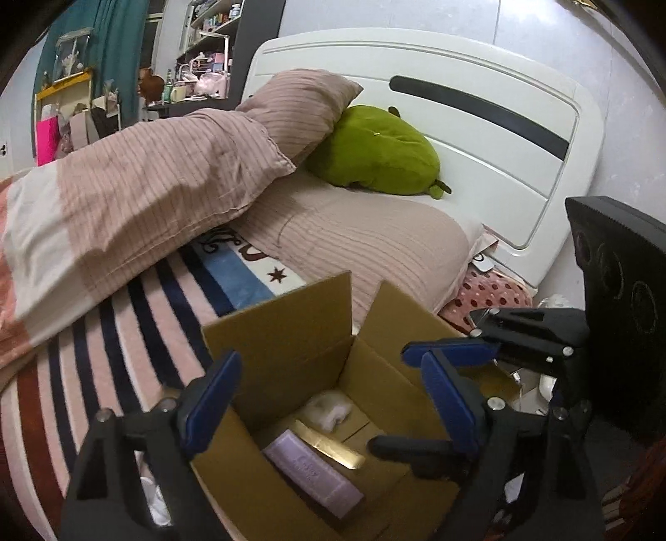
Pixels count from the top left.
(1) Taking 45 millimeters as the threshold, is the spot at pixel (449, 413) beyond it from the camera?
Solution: Yes.
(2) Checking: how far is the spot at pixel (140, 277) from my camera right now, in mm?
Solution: It's roughly 391 millimeters from the lens.
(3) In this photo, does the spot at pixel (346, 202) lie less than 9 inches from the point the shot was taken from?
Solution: No.
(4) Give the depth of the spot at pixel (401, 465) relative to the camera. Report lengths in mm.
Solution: Looks like 231 millimeters.
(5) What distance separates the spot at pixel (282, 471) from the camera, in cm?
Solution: Somewhere near 19.2 centimeters.
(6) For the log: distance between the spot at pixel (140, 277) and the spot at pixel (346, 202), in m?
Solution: I'd say 0.458 meters.
